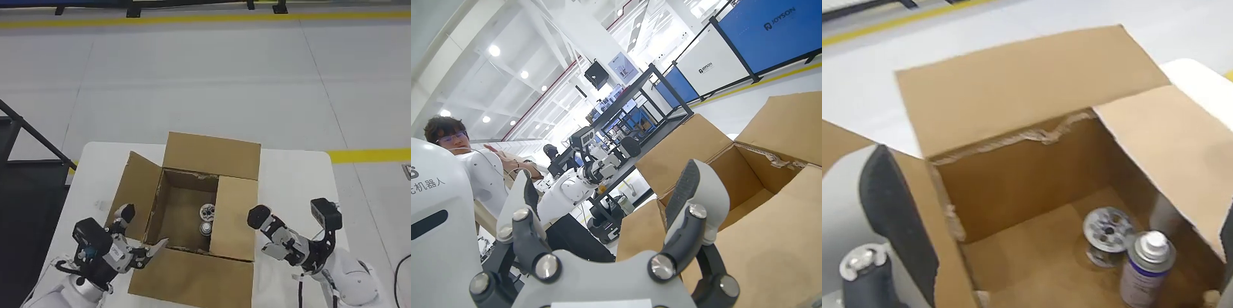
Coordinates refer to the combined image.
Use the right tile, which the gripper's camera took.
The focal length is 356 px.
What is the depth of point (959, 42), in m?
2.001
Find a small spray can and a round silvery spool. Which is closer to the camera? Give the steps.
Small spray can: at (1146, 270), depth ≈ 33.1 cm
Round silvery spool: at (1106, 233), depth ≈ 40.2 cm
Compare the depths: 33.1 < 40.2
Answer: small spray can
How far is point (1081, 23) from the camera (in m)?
2.207
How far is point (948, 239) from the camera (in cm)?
28.1
